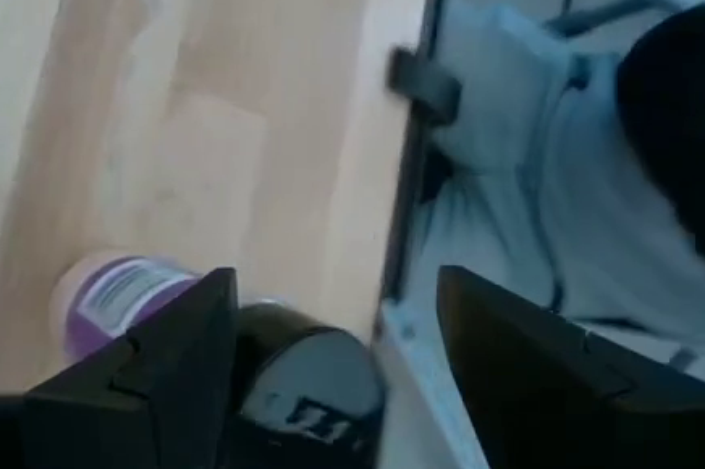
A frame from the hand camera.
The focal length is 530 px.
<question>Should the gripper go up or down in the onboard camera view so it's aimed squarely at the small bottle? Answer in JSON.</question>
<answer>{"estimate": "down"}</answer>
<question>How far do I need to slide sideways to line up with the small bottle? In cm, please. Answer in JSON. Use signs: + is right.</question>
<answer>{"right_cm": -6.3}</answer>
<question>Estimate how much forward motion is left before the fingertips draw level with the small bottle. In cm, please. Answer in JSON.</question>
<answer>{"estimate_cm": 4.8}</answer>
